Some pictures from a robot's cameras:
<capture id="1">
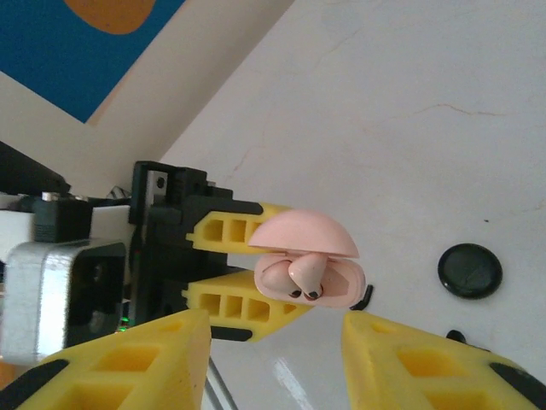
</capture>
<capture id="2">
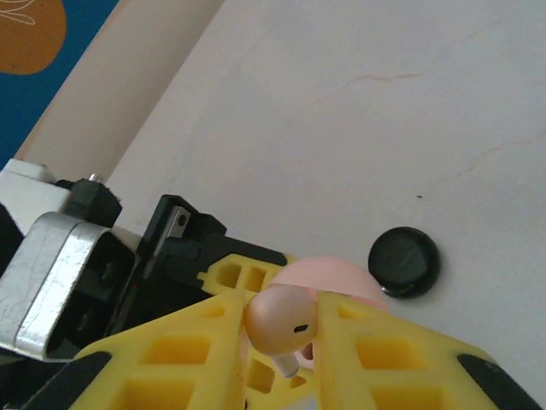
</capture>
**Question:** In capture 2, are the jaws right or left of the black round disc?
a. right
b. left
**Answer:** b

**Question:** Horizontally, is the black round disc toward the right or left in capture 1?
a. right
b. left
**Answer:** a

